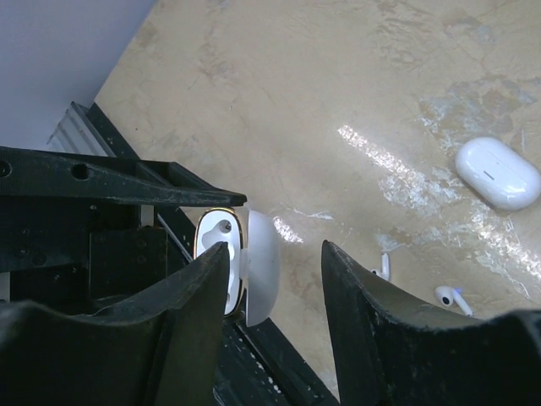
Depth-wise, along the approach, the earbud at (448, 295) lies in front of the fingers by 3.5 cm.
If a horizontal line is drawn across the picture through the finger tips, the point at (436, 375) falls below it.
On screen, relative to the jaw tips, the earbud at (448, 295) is lower.
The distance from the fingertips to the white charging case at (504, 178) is 20.9 cm.
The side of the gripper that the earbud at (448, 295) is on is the right.
